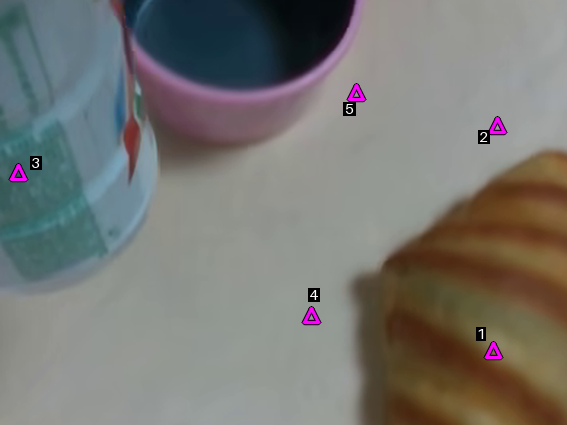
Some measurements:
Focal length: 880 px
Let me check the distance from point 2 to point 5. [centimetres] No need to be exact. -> I'd say 5 centimetres.
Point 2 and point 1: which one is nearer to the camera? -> Point 1 is closest.
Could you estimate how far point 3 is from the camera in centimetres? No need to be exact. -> 13 centimetres.
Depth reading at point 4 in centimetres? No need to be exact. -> Roughly 31 centimetres.
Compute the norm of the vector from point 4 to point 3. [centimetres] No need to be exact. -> That's roughly 19 centimetres.
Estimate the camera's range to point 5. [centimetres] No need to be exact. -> Somewhere near 33 centimetres.
